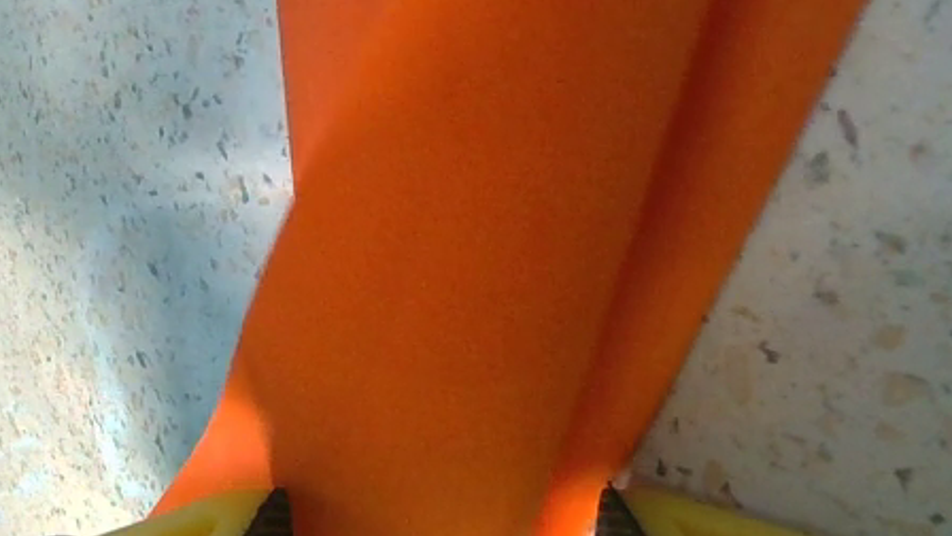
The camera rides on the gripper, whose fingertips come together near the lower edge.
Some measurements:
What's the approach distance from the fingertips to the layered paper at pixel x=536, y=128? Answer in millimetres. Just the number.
7

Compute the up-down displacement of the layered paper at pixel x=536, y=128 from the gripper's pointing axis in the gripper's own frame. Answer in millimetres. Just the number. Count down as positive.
-45

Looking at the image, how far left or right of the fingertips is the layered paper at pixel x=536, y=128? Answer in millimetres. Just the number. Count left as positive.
-8

